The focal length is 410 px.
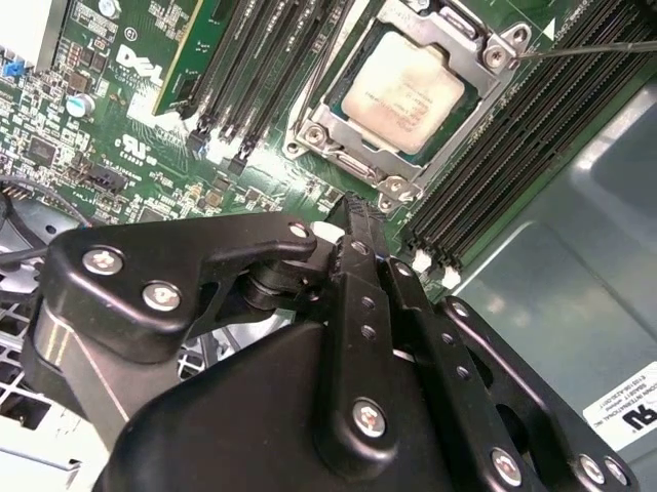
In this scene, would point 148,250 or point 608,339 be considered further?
point 608,339

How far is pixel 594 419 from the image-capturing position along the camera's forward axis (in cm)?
13.7

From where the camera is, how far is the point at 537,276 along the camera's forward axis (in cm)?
18.8

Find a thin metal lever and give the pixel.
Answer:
[593, 49]

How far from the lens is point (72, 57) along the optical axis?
17.2 cm

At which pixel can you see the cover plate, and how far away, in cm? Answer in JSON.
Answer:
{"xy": [484, 78], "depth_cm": 17.4}

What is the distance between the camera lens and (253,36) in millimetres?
167

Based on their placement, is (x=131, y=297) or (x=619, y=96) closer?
(x=131, y=297)

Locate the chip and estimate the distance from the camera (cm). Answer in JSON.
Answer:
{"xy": [406, 91], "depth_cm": 17.4}

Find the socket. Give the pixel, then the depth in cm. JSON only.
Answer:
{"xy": [309, 134], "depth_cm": 18.4}

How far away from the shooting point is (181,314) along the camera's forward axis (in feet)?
0.224

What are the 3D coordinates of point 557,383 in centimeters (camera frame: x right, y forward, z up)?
(8.8, 15.4, -5.3)

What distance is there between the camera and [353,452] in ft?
0.186

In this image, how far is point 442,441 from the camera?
7.3cm

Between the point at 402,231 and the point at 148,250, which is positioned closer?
the point at 148,250

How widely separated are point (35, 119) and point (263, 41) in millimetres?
113

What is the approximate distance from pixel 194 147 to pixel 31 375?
0.122 metres

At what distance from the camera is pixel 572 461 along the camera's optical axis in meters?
0.079

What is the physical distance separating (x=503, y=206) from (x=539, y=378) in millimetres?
125

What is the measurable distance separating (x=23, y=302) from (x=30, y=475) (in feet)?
0.295

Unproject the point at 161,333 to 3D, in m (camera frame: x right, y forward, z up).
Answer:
(-0.026, 0.065, -0.014)
